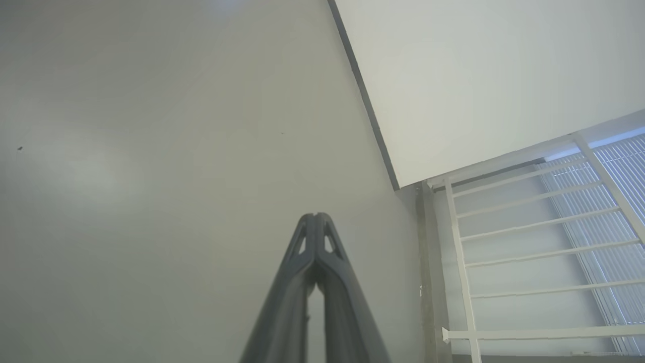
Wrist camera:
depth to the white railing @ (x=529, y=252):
110.1 centimetres
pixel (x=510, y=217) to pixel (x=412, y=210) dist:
49.8 centimetres
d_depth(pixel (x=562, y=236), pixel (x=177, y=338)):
62.7 centimetres
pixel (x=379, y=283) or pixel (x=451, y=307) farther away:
pixel (x=451, y=307)
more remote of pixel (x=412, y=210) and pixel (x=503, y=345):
pixel (x=412, y=210)
